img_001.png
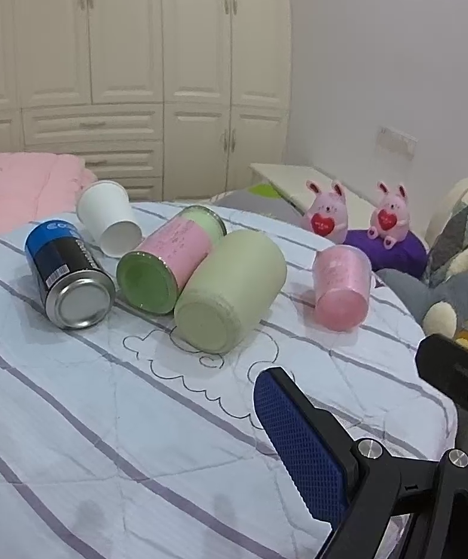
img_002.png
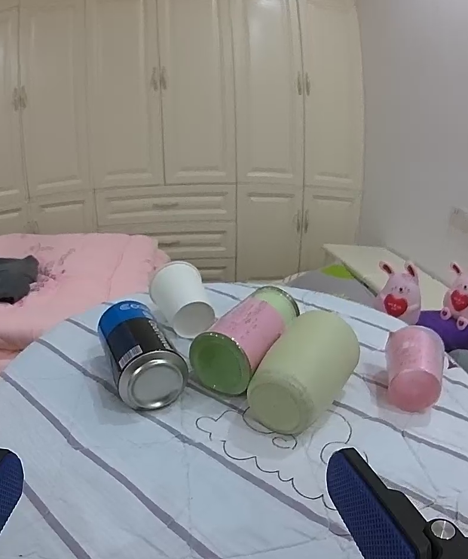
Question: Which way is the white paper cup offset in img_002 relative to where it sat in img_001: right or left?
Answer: Right

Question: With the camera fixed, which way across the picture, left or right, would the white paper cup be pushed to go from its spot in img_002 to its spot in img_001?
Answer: Left

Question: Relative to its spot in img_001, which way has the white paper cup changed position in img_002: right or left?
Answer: Right

